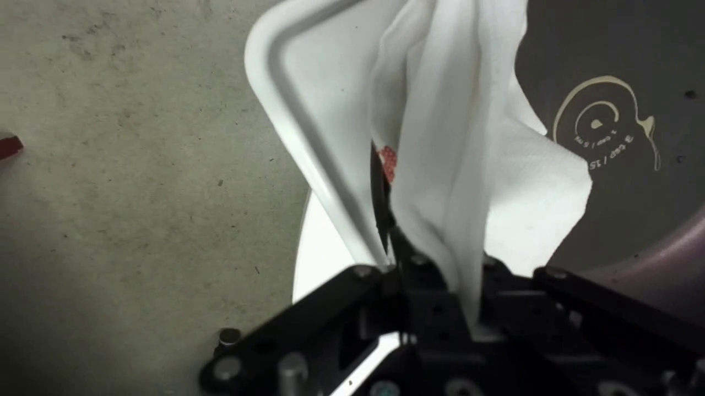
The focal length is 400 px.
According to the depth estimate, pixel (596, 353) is 8.3 cm from the camera.
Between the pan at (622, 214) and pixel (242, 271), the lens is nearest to the pan at (622, 214).
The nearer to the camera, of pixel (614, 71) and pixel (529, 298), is pixel (529, 298).
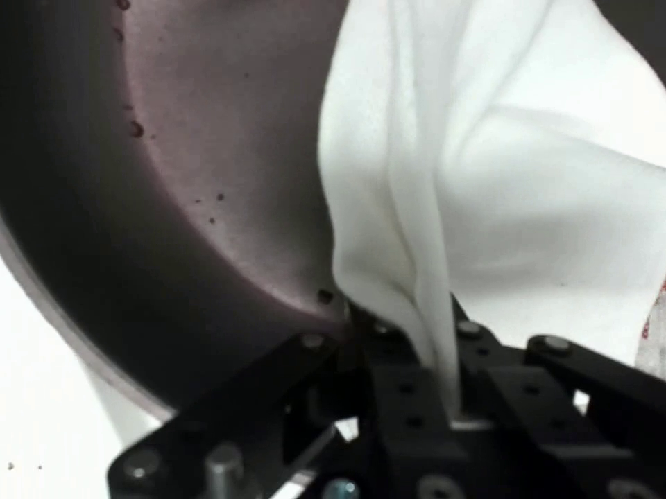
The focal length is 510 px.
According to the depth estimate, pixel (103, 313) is 17.0 cm from the camera.
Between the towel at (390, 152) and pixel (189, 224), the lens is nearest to the towel at (390, 152).
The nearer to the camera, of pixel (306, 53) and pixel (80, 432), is pixel (306, 53).
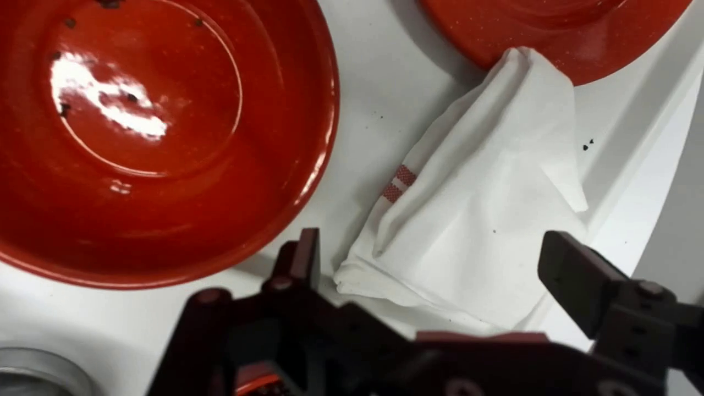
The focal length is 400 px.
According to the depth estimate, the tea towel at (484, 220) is 24.0 cm from the camera.
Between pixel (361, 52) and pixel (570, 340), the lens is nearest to pixel (361, 52).
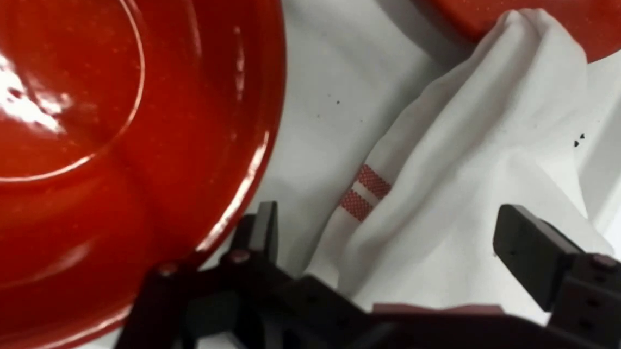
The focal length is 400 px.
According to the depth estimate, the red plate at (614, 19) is 21.5 cm from the camera.
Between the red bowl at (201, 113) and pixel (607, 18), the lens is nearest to the red bowl at (201, 113).
